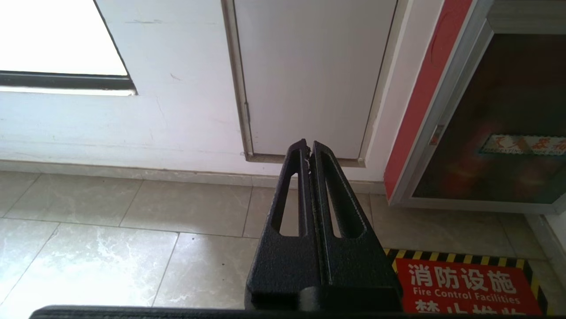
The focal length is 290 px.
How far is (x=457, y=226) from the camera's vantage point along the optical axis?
129.1 cm

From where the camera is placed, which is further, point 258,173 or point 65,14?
point 258,173

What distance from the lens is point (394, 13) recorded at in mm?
876

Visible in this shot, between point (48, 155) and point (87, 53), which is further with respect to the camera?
point (48, 155)

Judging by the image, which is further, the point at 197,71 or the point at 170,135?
the point at 170,135

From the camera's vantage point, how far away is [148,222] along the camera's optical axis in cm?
134.2

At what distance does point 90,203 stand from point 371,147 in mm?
1373

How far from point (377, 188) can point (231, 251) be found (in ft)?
2.46

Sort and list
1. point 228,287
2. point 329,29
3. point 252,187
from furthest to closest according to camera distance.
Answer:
1. point 252,187
2. point 228,287
3. point 329,29

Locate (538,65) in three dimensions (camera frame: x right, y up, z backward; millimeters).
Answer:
(658, 240, -738)

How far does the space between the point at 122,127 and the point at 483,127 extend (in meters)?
1.39

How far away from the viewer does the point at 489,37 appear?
69.8 cm

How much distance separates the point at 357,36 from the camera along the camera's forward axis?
93.1 cm

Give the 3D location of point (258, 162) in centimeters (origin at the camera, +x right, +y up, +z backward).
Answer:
(-11.8, -1.4, -136.0)

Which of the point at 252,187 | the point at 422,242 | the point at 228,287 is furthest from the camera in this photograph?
the point at 252,187

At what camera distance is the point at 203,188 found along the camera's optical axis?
1.47 metres

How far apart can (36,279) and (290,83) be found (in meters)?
1.30

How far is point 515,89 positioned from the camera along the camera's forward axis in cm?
79.0

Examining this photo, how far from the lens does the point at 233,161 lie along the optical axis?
137.8 centimetres

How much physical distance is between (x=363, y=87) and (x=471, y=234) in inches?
32.60

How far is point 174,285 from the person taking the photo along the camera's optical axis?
114.9 cm

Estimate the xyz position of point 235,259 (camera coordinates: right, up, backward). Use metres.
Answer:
(-0.200, -0.423, -1.219)

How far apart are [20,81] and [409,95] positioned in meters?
1.56
